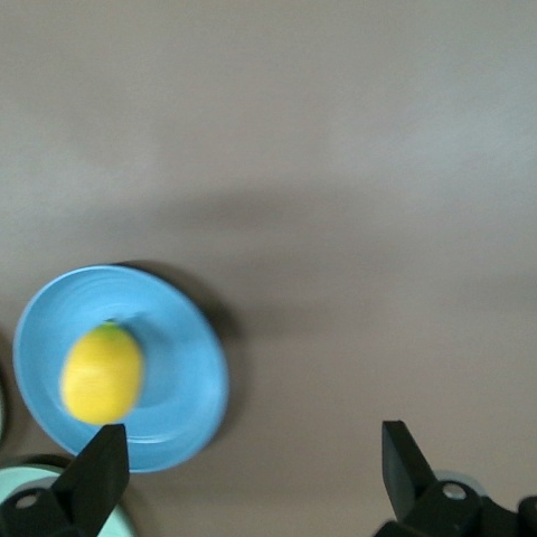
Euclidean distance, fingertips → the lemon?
Approximately 0.225 m
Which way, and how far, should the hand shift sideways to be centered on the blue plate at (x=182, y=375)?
Left 0.080 m
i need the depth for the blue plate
Approximately 0.395 m
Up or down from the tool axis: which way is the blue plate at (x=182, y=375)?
Down
